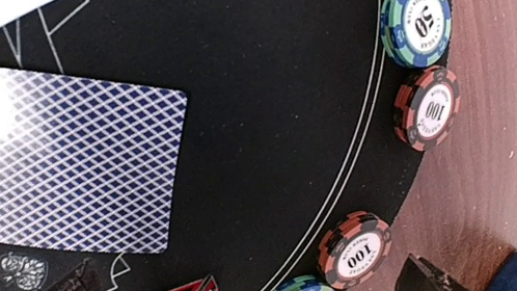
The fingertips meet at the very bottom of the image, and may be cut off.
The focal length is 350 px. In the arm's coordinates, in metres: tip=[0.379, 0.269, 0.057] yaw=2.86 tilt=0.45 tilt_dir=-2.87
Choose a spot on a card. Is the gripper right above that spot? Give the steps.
Card: pixel (59, 162)
Spot straight below the gripper: (213, 223)
Gap right in the picture ≈ -0.052 m
Gap up in the picture ≈ 0.032 m
Picture right, in the arm's axes = (cos(yaw), sin(yaw)) = (cos(2.86), sin(2.86)) = (-0.961, 0.278)
Picture up, in the arm's axes = (-sin(yaw), cos(yaw)) = (-0.278, -0.961)
Move = gap right · picture right + gap up · picture up = -0.052 · (-0.961, 0.278) + 0.032 · (-0.278, -0.961) = (0.041, -0.045) m
New position = tip + move = (0.379, 0.269) + (0.041, -0.045) = (0.420, 0.224) m
Distance to move = √(0.041² + (-0.045)²) = 0.061 m
Lined up (within 0.02 m)? 0.061 ≥ 0.02, so no
